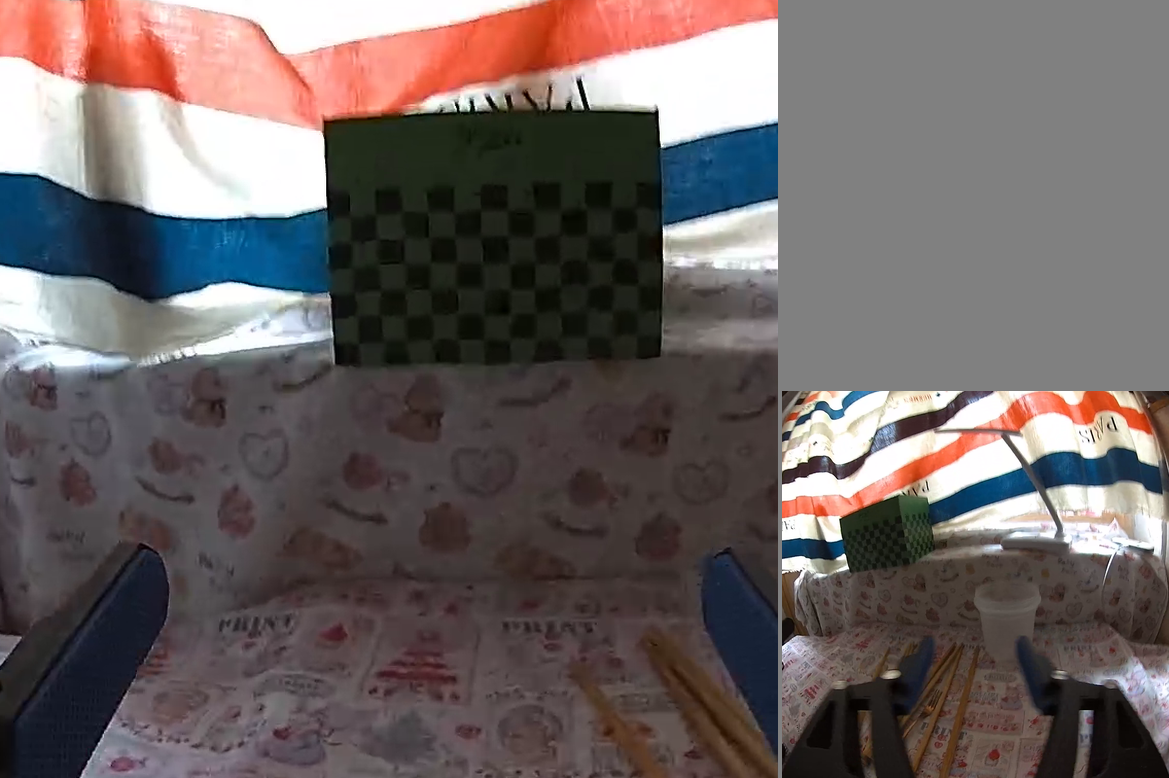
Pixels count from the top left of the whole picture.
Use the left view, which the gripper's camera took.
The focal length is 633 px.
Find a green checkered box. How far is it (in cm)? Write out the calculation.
Pixel: (496, 240)
Endpoints: (329, 241), (662, 232)
Size in the image = sqrt((662 - 329)**2 + (241 - 232)**2) = 333 px
Real size ~ 17.0 cm
Distance = focal length * real size / size in the image = 633 * 17.0 / 333 = 32.3 cm
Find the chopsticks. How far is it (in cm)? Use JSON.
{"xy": [732, 755], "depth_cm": 20.0}
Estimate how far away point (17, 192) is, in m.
0.334
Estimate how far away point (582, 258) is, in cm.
30.7
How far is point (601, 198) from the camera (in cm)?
29.8
